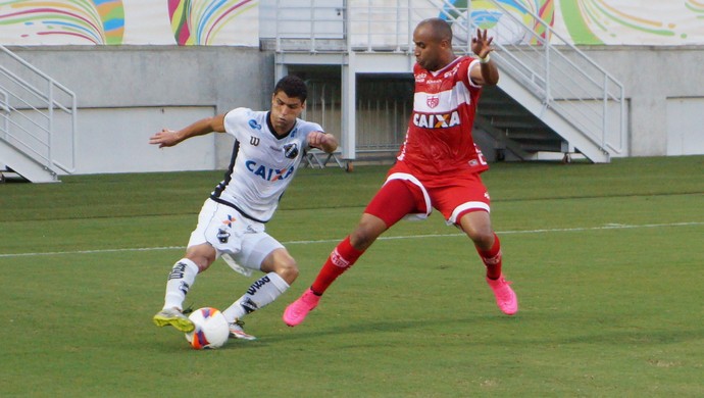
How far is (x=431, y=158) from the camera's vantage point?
19406mm

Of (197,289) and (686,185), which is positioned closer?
(197,289)

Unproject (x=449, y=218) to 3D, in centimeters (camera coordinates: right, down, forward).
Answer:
(69, 14, 1919)

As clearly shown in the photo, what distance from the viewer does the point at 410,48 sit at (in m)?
56.4

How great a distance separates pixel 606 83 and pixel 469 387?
44.8 m

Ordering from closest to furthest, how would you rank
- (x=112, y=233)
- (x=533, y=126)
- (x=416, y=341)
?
1. (x=416, y=341)
2. (x=112, y=233)
3. (x=533, y=126)

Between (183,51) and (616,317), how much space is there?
38.5 m

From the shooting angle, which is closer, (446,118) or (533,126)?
(446,118)

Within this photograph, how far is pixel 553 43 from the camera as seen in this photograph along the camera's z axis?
214 ft

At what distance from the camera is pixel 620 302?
21094 millimetres

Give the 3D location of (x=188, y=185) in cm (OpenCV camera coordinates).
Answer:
(-295, -25, 4878)

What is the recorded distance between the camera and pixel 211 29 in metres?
58.1

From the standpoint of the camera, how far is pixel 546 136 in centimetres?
6153

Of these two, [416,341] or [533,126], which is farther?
[533,126]

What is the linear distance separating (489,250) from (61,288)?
204 inches

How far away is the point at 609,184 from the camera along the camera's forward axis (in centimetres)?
4825

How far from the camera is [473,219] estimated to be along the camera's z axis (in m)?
18.9

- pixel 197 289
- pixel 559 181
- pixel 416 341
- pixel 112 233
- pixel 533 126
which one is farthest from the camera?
pixel 533 126

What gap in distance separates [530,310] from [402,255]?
761cm

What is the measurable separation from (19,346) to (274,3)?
42.1 m

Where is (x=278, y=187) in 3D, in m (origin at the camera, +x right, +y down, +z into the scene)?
(-0.51, -0.08, 18.59)

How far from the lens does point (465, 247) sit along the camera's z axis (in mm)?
29406

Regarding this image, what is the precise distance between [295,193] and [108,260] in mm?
17798
